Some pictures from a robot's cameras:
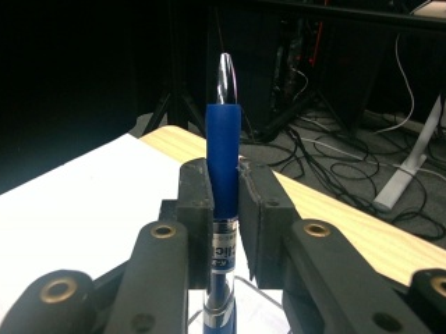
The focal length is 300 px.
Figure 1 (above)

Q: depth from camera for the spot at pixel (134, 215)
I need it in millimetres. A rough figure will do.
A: 364
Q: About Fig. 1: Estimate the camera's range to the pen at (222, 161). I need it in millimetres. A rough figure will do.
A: 102
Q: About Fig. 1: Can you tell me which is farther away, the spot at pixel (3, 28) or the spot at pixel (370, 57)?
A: spot at pixel (370, 57)
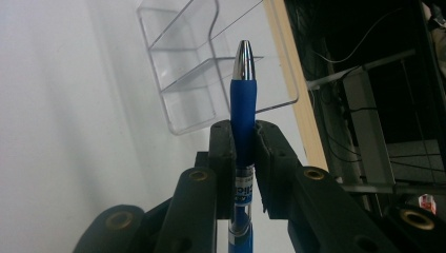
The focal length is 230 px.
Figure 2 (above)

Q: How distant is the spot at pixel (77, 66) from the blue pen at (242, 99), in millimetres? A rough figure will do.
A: 151
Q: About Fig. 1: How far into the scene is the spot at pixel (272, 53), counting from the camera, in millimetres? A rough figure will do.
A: 1525
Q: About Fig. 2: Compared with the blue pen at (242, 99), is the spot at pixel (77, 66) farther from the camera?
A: yep
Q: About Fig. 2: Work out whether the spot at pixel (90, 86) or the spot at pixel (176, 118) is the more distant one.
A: spot at pixel (176, 118)
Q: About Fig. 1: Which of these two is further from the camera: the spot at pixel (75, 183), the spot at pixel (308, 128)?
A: spot at pixel (308, 128)
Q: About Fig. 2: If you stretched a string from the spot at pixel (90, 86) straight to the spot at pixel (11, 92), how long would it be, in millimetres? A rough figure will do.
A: 46
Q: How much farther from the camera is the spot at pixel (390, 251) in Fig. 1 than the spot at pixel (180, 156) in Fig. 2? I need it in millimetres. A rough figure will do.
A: 141
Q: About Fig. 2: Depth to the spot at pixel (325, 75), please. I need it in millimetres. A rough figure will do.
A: 1868
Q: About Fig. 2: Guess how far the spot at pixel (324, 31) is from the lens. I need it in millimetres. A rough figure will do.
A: 1478
